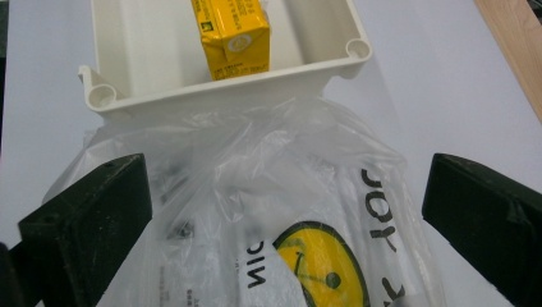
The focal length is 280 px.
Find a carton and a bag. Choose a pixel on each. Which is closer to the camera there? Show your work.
Carton: pixel (233, 32), depth: about 15.4 cm
Bag: pixel (288, 216), depth: about 22.9 cm
Comparison: 15.4 < 22.9
Closer: carton
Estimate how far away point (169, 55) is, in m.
0.27
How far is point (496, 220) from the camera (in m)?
0.07
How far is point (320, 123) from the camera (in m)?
0.19
